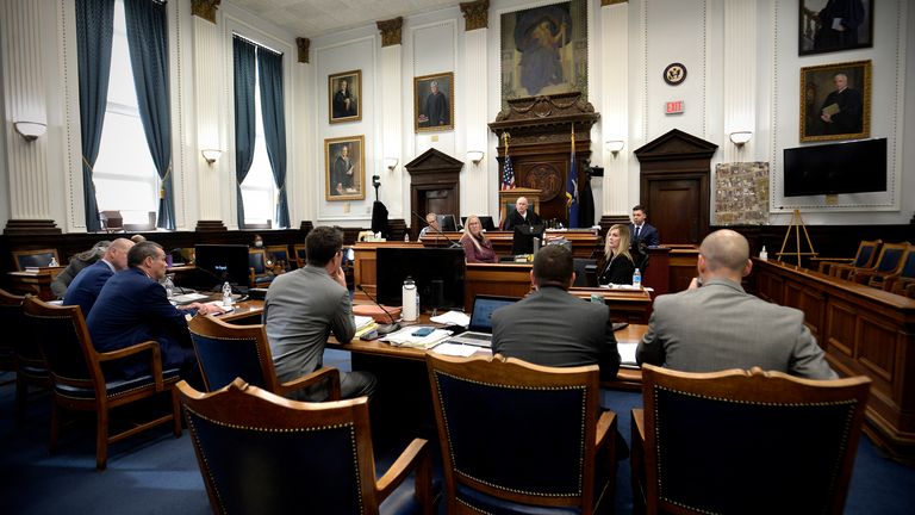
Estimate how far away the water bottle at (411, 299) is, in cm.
316.4
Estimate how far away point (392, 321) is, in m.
2.91
